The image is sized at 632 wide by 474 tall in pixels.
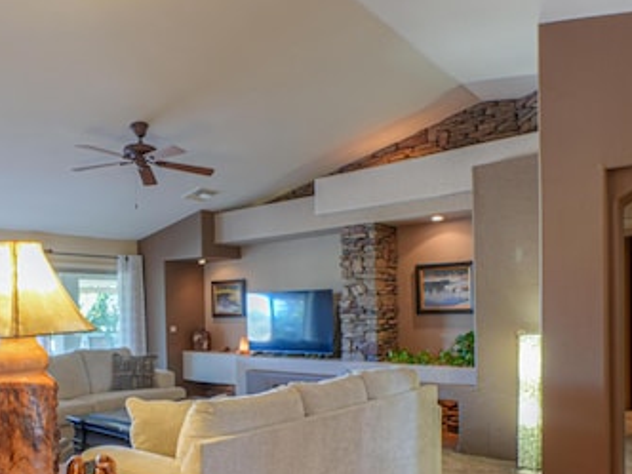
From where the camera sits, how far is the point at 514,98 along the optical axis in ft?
19.3

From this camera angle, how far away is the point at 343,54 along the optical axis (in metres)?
4.72

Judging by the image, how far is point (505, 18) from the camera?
13.8 ft

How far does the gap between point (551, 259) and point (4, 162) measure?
4.65 metres

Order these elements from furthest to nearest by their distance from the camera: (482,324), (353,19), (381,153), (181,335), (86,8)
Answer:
1. (181,335)
2. (381,153)
3. (482,324)
4. (353,19)
5. (86,8)

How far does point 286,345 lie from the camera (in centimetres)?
726

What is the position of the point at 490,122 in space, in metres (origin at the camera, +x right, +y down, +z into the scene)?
(1.69, -1.10, 6.04)

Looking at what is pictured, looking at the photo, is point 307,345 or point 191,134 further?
point 307,345

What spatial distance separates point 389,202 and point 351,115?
3.39 ft

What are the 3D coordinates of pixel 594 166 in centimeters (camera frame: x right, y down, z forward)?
(177, -43, 395)

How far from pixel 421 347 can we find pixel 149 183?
3.69 m

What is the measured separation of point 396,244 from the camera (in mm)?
6980

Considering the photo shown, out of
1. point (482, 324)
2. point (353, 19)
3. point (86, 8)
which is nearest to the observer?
point (86, 8)

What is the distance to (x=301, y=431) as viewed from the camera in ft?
9.42

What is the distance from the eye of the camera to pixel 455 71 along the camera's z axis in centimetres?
518

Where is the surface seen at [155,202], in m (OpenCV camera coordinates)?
(-2.04, -0.42, 7.09)

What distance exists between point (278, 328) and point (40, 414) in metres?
5.19

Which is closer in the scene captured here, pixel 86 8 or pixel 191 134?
pixel 86 8

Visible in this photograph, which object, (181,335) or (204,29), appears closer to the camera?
(204,29)

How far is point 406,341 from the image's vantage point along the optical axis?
6801 millimetres

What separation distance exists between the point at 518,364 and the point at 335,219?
2727 millimetres

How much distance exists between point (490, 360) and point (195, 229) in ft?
14.2

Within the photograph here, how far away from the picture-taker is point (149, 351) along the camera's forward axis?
321 inches
